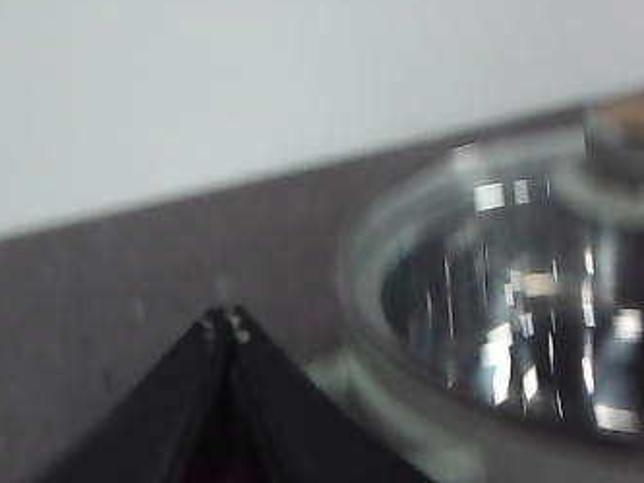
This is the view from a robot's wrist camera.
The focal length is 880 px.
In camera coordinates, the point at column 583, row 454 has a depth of 26.2 centimetres.
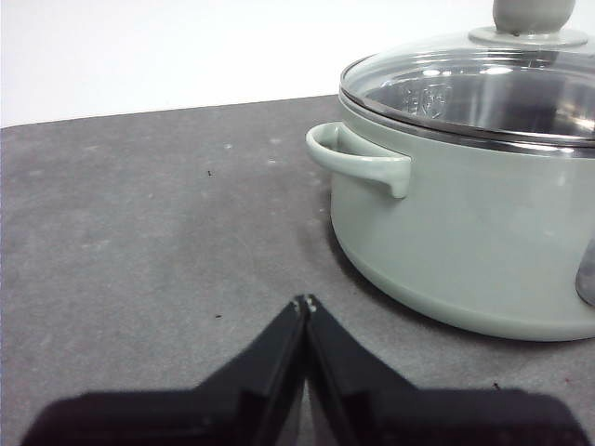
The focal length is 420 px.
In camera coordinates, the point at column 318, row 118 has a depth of 66.5 centimetres.
